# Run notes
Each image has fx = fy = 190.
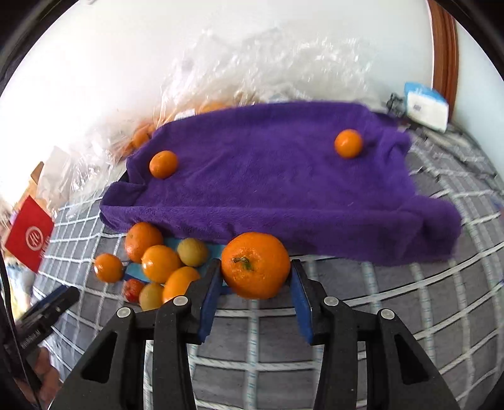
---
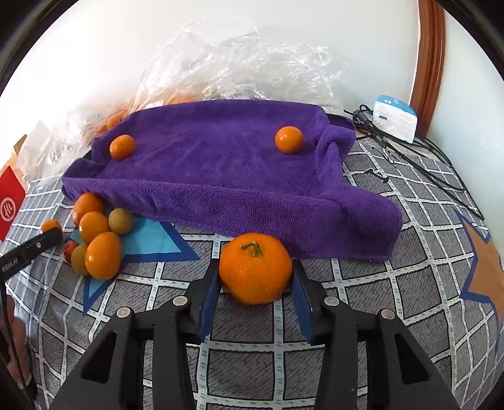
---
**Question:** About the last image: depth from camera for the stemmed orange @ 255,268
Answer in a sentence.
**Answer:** It's 9.4 centimetres away.

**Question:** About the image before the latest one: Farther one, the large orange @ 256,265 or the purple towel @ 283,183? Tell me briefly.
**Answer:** Farther: the purple towel

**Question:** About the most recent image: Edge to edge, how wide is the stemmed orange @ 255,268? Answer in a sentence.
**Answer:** It's about 4.0 centimetres across.

